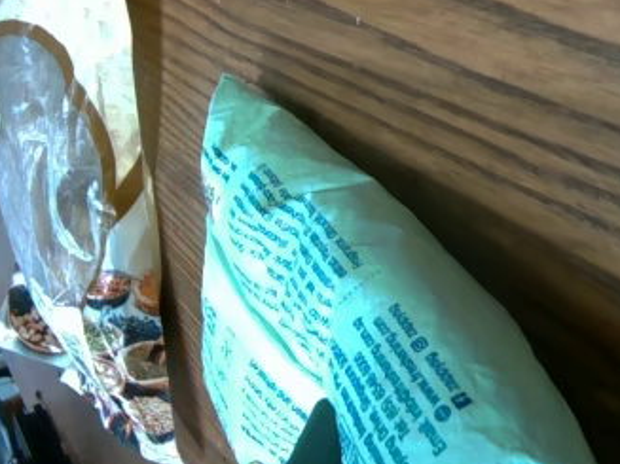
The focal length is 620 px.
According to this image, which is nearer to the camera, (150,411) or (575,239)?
(575,239)

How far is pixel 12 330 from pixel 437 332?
295 millimetres

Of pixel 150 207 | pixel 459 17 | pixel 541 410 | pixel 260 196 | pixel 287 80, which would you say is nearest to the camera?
pixel 541 410

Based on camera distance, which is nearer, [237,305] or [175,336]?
[237,305]

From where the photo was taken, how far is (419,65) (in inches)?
4.20

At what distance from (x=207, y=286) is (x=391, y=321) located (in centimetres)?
6.2

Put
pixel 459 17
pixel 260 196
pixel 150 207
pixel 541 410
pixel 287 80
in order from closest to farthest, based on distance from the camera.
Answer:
pixel 541 410
pixel 459 17
pixel 260 196
pixel 287 80
pixel 150 207

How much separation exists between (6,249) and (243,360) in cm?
42.7

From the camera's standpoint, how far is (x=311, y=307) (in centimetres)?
9.9

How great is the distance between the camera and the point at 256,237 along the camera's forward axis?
0.116 m

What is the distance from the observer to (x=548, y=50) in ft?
0.276

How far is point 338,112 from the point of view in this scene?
0.424 ft

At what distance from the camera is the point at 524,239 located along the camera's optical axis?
0.094 metres

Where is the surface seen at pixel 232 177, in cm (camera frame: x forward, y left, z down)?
(12.6, 1.5, -1.1)

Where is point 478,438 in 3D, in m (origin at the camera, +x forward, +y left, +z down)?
(0.068, -0.019, 0.023)

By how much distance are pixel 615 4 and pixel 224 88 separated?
94 millimetres

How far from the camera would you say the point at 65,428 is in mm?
437

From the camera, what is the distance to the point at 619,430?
0.086 metres

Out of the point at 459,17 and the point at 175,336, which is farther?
the point at 175,336

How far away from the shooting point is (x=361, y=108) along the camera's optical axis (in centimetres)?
12.2

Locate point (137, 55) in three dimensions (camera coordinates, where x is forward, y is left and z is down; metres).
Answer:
(0.216, 0.057, -0.060)
